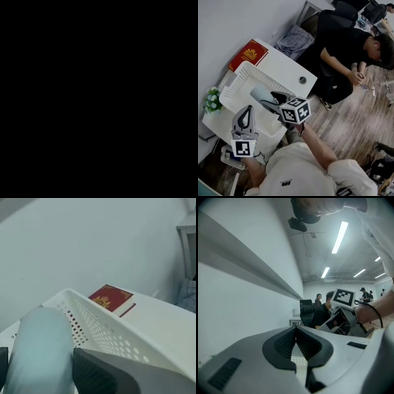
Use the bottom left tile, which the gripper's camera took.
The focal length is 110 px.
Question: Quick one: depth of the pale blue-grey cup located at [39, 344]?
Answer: 0.075 m

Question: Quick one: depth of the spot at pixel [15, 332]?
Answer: 0.255 m

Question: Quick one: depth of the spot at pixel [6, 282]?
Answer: 0.421 m

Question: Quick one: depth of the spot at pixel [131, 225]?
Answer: 0.694 m

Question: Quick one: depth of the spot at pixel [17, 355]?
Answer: 0.066 m

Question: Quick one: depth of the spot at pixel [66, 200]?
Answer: 0.466 m

